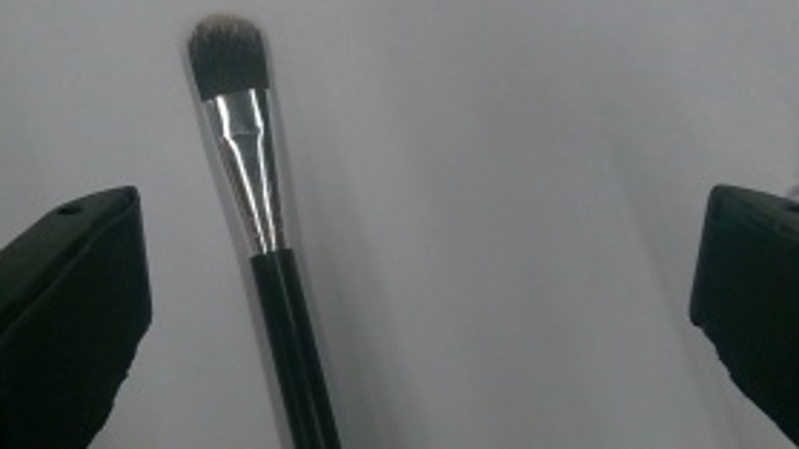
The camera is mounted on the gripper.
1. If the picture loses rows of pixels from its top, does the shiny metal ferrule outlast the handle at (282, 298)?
no
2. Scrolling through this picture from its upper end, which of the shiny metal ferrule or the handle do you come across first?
the shiny metal ferrule
